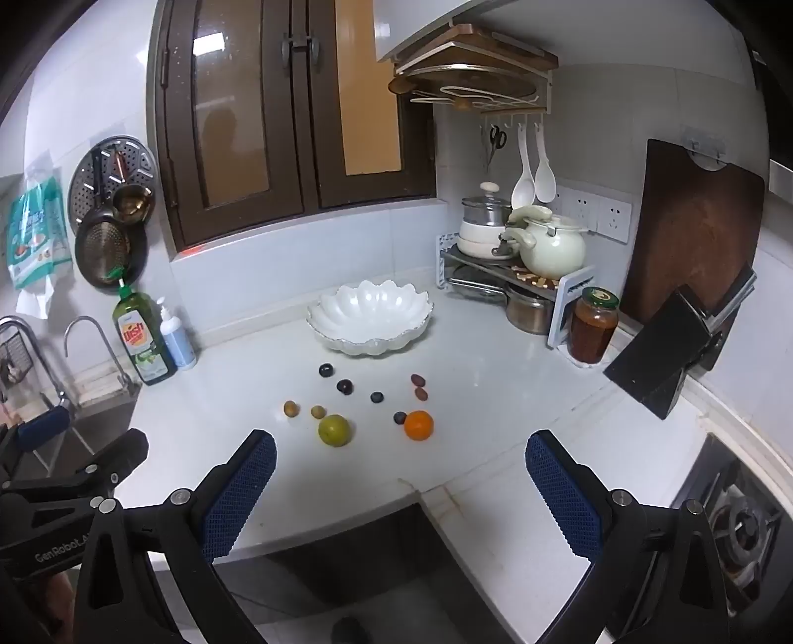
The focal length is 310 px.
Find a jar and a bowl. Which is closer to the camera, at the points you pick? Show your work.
Jar: at (595, 316), depth ≈ 51.0 cm
Bowl: at (370, 318), depth ≈ 74.9 cm
Comparison: 51.0 < 74.9
Answer: jar
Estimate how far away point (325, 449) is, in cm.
43.8
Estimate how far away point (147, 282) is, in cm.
55.6
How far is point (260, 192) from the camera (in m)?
0.667
